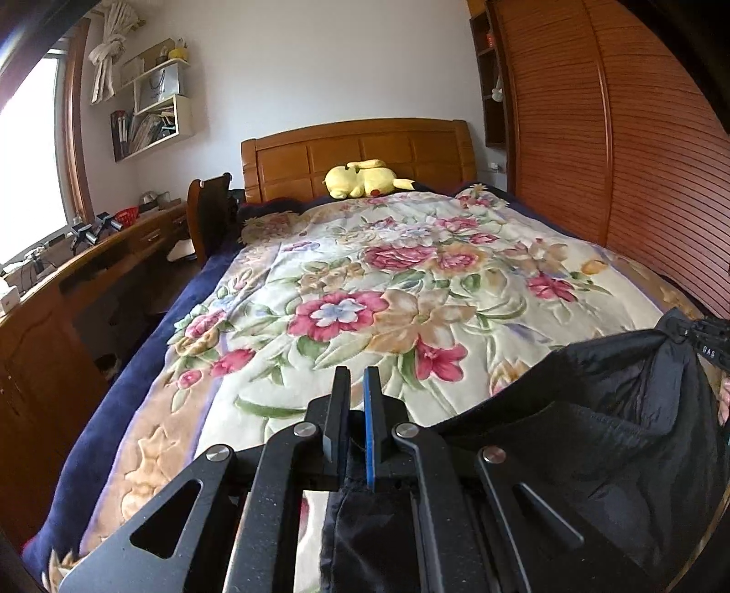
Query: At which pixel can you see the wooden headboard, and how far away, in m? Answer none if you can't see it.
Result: 356,151, 1.390m
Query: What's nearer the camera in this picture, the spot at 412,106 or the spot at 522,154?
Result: spot at 522,154
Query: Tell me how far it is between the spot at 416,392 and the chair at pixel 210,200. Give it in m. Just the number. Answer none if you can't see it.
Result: 1.037
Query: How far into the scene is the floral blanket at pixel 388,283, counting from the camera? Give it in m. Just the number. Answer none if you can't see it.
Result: 0.647
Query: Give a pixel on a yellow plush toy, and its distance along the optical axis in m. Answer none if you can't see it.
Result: 360,178, 1.295m
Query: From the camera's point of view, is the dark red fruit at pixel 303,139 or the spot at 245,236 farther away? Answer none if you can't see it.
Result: none
